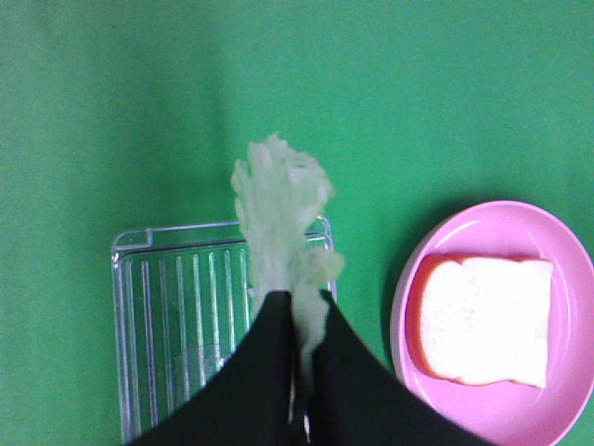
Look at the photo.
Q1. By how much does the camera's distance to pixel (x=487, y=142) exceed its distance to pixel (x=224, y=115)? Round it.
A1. 8 cm

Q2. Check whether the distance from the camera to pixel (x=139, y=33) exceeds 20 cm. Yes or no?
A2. yes

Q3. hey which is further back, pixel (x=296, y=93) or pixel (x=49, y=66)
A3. pixel (x=296, y=93)

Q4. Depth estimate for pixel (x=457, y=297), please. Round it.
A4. 36 cm

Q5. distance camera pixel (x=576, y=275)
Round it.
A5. 41 cm

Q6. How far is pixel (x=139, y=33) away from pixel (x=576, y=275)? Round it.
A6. 41 cm

